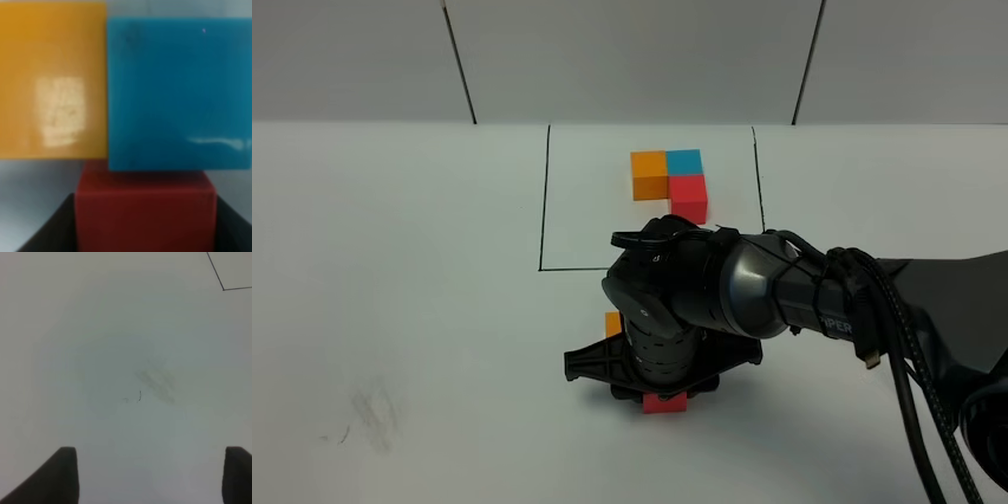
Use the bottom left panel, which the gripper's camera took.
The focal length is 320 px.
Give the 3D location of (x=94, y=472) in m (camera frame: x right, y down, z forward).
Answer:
(-0.032, 0.098, 0.335)

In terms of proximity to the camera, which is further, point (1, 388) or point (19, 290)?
point (19, 290)

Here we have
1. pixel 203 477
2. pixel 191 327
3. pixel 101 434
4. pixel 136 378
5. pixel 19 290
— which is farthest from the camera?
pixel 19 290

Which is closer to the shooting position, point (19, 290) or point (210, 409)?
point (210, 409)

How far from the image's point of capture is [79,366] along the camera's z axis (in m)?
0.41

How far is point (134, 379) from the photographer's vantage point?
39.7cm

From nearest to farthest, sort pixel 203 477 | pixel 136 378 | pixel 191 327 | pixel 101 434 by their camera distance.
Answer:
pixel 203 477
pixel 101 434
pixel 136 378
pixel 191 327

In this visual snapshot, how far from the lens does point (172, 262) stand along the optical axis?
1.716 feet

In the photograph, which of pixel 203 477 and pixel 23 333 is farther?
pixel 23 333

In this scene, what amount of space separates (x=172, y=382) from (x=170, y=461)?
0.326ft

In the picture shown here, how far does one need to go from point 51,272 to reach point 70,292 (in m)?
0.06

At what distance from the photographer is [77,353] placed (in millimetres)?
426

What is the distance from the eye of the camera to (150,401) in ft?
1.24

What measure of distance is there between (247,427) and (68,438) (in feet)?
0.65

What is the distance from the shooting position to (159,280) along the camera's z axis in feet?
1.64

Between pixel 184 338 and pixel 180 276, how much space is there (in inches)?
5.09

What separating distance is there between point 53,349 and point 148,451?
0.624ft

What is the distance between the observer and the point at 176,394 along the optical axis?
15.02 inches

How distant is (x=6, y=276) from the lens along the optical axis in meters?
0.52

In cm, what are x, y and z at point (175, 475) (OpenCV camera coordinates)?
(5.1, 10.0, 32.8)

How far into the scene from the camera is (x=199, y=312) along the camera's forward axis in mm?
456

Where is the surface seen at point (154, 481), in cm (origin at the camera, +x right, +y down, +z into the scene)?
(3.0, 10.5, 32.5)

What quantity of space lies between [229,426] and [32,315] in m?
0.31
